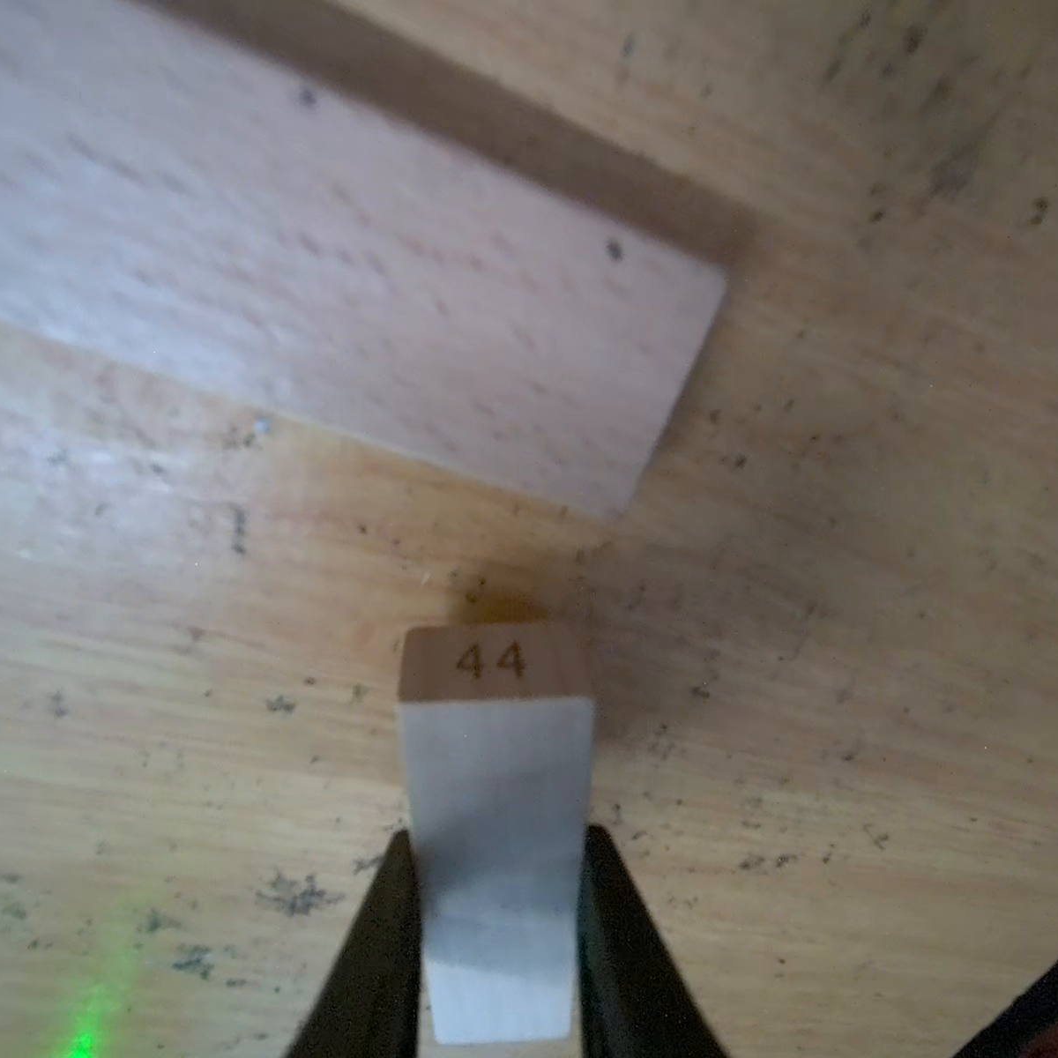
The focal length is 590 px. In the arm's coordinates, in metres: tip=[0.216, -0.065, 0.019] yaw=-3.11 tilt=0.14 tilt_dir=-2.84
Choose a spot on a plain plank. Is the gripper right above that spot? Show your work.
Plain plank: pixel (62, 167)
Going straight down, the gripper lands at: (484, 864)
Offset right in the picture ≈ -0.039 m
Offset up in the picture ≈ 0.090 m
Picture right, in the arm's axes = (cos(yaw), sin(yaw)) = (cos(-3.11), sin(-3.11)) = (-1.000, -0.032)
Picture up, in the arm's axes = (-sin(yaw), cos(yaw)) = (0.032, -1.000)
Move = offset right × picture right + offset up × picture up = -0.039 × (-1.000, -0.032) + 0.090 × (0.032, -1.000) = (0.042, -0.089) m
Goal = tip + move = (0.216, -0.065) + (0.042, -0.089) = (0.258, -0.154) m
Length of the move = √(0.042² + (-0.089)²) = 0.098 m
Lined up (within 0.02 m)? 0.098 ≥ 0.02, so no
